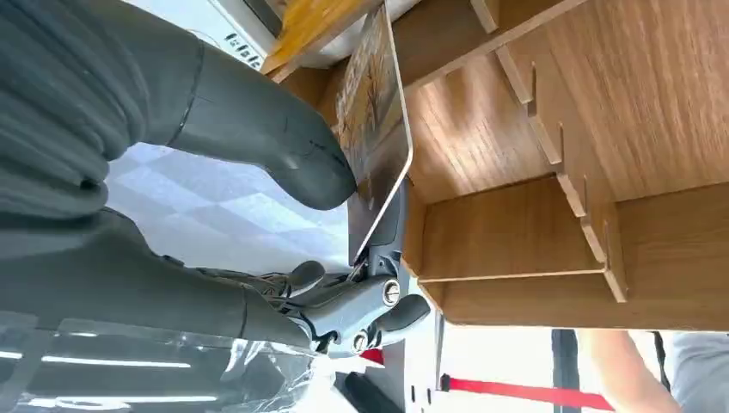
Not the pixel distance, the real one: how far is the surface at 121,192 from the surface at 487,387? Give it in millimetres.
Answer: Approximately 2699mm.
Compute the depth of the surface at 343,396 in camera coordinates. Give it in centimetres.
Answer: 114.1cm from the camera.
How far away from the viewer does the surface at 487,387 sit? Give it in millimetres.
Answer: The camera is 1403mm from the surface at 487,387.
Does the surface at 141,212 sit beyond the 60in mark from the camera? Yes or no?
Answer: Yes
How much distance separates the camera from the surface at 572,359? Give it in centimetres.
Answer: It's about 301.8cm away.
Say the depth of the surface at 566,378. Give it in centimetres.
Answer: Roughly 295.2cm from the viewpoint.
